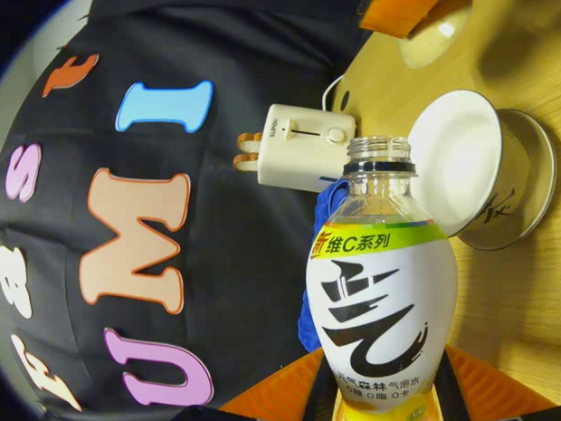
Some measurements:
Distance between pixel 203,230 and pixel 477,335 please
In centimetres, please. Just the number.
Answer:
63.2
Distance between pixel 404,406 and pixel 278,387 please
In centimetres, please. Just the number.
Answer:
5.3
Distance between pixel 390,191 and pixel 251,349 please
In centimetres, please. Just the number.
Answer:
68.4
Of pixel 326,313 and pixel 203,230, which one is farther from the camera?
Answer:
pixel 203,230
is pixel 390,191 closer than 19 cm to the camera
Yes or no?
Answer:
Yes.
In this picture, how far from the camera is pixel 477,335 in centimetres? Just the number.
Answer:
15.7
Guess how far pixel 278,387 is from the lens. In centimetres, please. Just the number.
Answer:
9.6
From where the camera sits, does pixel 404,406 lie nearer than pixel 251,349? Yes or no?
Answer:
Yes.
